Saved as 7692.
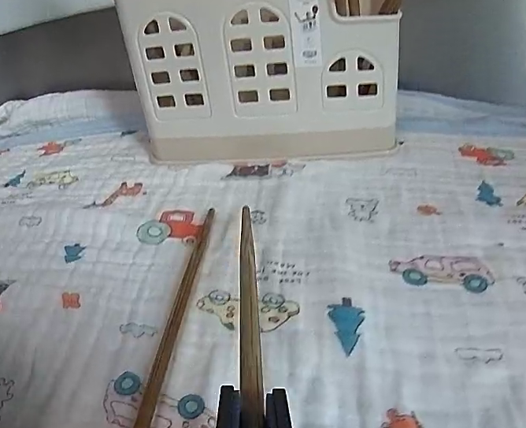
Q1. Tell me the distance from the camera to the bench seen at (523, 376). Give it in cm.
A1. 18.4 centimeters

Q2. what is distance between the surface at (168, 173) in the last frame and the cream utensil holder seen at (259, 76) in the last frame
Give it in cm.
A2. 9.9 centimeters

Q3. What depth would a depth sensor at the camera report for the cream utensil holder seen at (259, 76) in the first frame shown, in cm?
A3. 32.6 centimeters

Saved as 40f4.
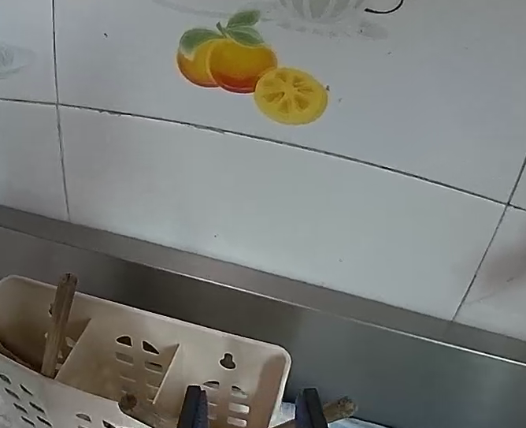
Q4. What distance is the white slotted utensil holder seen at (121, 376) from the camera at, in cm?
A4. 31.7 centimeters

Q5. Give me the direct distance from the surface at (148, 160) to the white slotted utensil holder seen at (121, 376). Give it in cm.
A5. 15.7 centimeters

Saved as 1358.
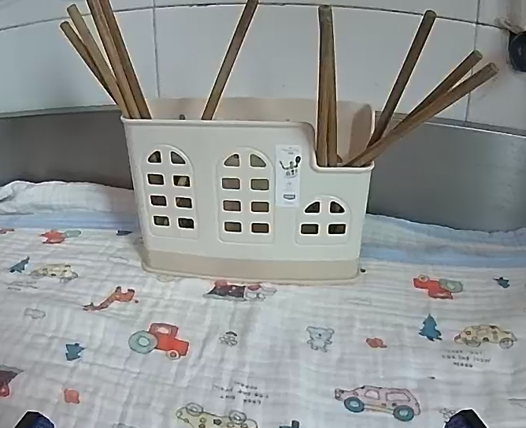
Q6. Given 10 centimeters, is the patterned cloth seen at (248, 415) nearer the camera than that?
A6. no

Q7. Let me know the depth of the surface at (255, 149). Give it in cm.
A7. 35.5 centimeters

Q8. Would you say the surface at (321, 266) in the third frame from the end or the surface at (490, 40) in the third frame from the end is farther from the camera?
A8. the surface at (490, 40) in the third frame from the end

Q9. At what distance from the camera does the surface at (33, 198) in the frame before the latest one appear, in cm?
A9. 39.9 centimeters

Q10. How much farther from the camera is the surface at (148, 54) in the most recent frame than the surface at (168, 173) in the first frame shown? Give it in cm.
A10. 13.6 centimeters

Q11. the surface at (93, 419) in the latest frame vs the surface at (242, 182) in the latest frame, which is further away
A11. the surface at (242, 182) in the latest frame

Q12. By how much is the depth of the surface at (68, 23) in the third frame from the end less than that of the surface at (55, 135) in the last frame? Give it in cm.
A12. 7.5 centimeters

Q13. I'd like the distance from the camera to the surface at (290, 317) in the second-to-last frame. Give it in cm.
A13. 35.8 centimeters

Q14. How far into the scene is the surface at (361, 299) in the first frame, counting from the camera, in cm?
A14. 23.3 centimeters

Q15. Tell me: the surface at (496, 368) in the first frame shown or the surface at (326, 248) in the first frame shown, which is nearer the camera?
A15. the surface at (496, 368) in the first frame shown

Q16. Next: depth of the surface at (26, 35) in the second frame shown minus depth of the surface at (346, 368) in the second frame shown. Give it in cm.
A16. -5.2 centimeters

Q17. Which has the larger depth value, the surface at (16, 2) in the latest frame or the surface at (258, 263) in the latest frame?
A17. the surface at (16, 2) in the latest frame

